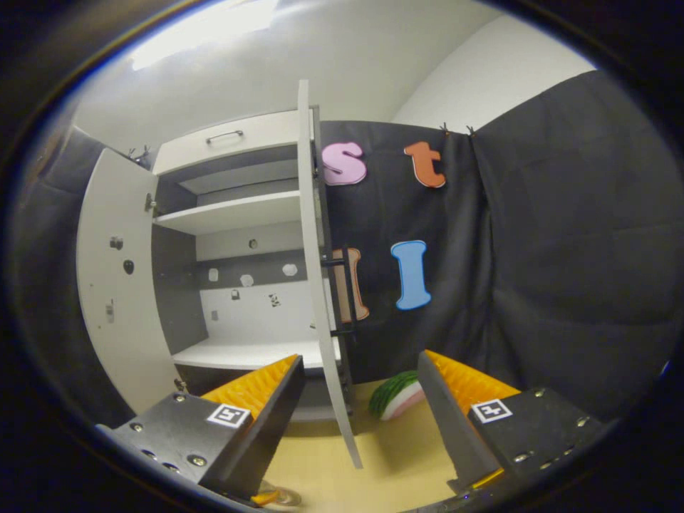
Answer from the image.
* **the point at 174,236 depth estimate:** 59.2 cm.
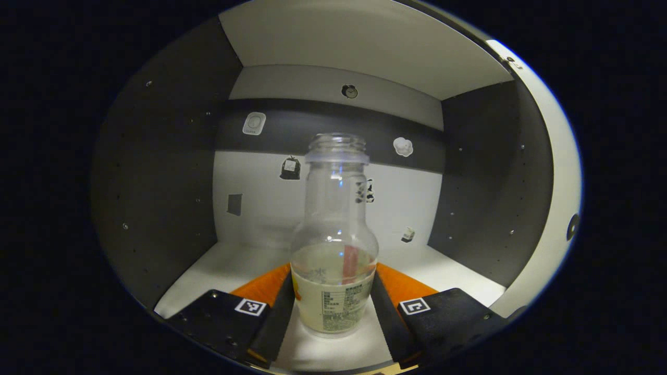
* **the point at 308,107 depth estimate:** 26.1 cm.
